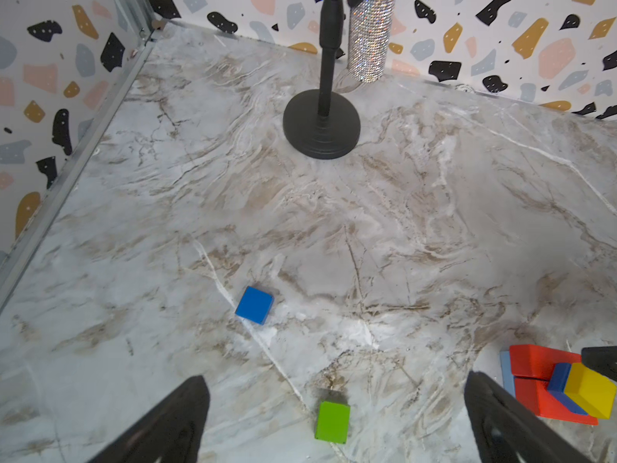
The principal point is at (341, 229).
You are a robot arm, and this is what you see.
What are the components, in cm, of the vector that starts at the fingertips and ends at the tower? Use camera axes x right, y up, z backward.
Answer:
[20.4, -7.7, -15.6]
